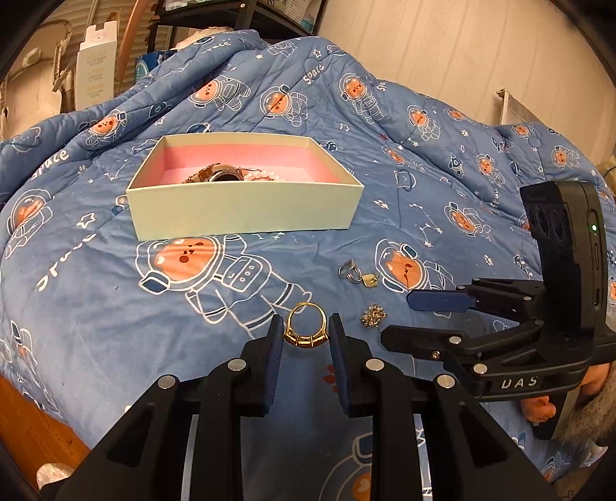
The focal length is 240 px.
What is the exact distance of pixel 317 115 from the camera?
0.442 metres

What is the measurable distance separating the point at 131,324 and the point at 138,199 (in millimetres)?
90

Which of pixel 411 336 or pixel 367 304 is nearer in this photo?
pixel 411 336

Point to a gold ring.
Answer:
(306,327)

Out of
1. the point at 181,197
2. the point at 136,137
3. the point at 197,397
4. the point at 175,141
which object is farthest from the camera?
the point at 136,137

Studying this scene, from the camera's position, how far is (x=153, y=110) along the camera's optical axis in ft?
0.941

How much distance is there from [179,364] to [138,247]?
103 mm

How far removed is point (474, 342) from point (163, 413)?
140 mm

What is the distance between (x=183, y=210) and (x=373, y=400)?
0.559 ft

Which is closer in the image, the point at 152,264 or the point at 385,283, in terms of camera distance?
the point at 152,264

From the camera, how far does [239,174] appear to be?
0.667 feet

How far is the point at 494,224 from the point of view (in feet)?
1.194

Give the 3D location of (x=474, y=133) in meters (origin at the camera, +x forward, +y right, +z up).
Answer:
(0.505, 0.506, 0.380)

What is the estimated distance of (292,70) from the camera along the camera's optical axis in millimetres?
372

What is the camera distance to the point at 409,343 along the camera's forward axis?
0.127 m

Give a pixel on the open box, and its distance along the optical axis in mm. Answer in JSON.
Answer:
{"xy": [246, 210], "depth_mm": 181}

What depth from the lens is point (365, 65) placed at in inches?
39.42

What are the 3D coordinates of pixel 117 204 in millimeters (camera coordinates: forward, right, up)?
(180, -196, 57)

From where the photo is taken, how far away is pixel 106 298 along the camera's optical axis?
11.2 centimetres
